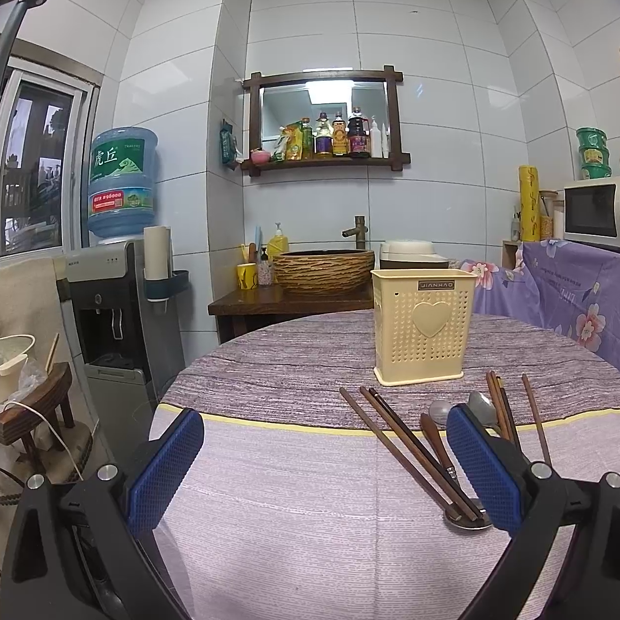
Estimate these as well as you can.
If someone blew on the cream perforated utensil holder at 421,308 from the side facing away from the middle of the photo, which way would it drift in the image, right or left?
left

Suppose two copies of the cream perforated utensil holder at 421,308 slid sideways at the same speed in opposite directions. Which way, right or left, is the one that exits the photo last going?
left

